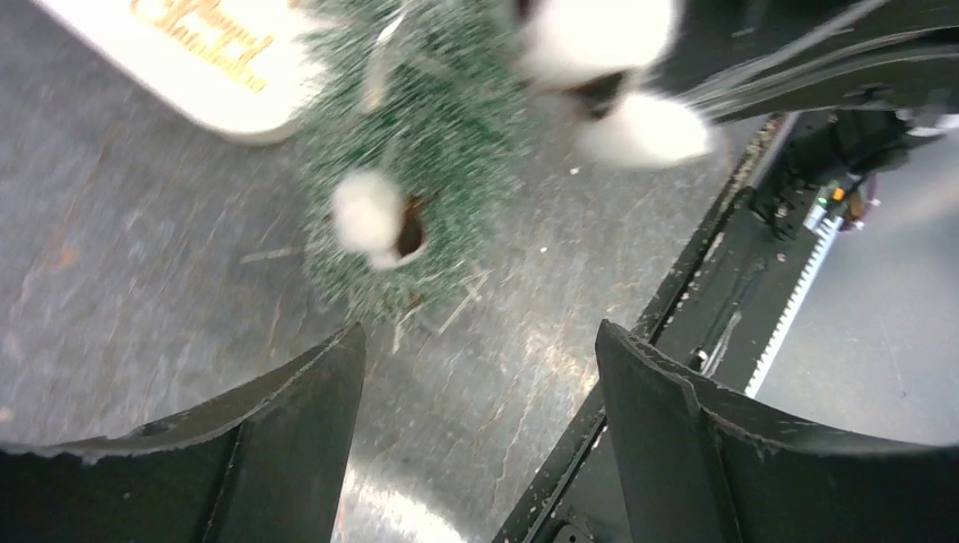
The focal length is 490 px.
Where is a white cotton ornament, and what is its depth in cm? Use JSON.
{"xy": [368, 204], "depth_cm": 19.7}
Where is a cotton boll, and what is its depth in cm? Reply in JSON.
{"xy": [650, 135], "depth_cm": 12.2}
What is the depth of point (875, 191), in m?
0.632
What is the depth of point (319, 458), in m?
0.106
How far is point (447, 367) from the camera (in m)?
0.458
